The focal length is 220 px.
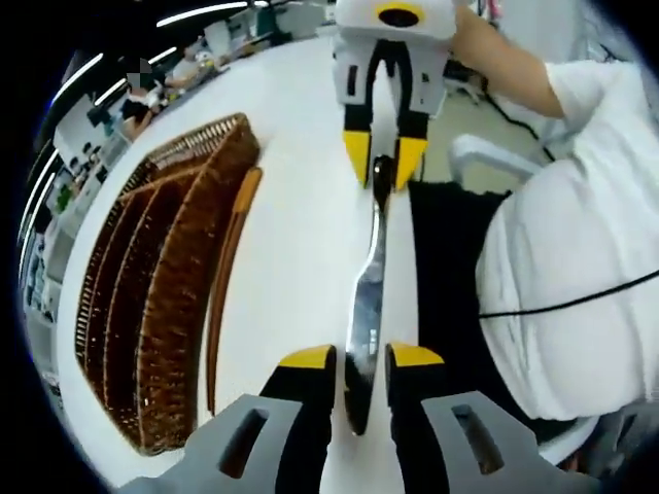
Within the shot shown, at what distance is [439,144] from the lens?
50.66 inches

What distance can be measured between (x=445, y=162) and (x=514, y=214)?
119.3cm

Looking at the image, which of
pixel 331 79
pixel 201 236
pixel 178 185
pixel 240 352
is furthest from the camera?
pixel 331 79

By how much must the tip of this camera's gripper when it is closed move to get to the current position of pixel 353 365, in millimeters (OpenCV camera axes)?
(5, 17, -5)

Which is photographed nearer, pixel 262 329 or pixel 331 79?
pixel 262 329

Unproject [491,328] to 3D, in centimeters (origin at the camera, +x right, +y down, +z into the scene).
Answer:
(15.0, 8.0, 18.6)

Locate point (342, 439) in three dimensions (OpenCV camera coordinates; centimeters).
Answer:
(-0.5, 11.3, 9.7)

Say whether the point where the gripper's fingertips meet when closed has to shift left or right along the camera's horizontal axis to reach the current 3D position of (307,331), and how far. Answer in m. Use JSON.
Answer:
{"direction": "left", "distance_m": 0.025}

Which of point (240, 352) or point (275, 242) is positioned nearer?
point (240, 352)

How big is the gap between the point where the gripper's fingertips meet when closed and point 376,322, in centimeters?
2.1

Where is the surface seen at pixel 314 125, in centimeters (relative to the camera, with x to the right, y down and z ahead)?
(-4.5, -16.4, 24.1)

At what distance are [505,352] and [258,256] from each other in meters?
0.25

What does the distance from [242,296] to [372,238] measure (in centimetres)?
10.5

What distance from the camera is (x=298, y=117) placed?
0.26 m

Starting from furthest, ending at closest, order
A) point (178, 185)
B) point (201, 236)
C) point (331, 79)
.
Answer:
point (331, 79) > point (178, 185) > point (201, 236)

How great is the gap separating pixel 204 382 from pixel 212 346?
0.03 metres

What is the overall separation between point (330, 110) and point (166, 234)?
0.26m

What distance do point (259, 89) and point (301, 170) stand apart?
0.38 metres

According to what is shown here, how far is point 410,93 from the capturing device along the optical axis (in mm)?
123

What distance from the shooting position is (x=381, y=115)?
0.24m

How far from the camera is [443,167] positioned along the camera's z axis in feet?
3.85

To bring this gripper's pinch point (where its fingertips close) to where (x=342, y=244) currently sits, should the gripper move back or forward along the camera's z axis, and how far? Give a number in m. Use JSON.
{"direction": "forward", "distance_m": 0.033}

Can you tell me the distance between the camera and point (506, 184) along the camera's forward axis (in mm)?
1030

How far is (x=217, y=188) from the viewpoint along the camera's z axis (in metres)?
0.16

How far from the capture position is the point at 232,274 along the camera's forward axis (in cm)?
15.4

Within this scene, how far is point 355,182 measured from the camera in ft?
0.61

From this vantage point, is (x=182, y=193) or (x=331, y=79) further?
(x=331, y=79)
